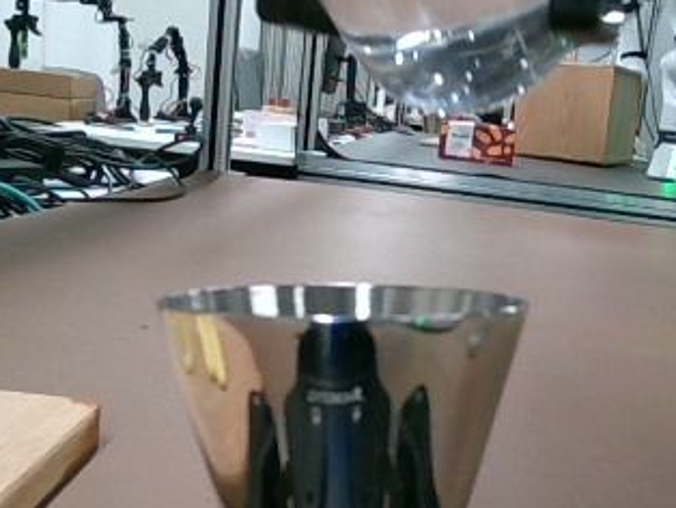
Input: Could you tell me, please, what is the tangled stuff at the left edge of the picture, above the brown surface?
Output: A bundle of cables.
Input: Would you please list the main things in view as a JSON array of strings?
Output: ["shiny metal cup", "clear container", "wooden board", "black cables", "red box", "brown box", "robot arms", "metal frame", "brown table surface"]
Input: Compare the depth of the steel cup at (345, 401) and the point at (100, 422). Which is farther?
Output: The point at (100, 422)
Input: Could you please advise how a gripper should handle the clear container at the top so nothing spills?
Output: Hold it steady and tilt slowly.
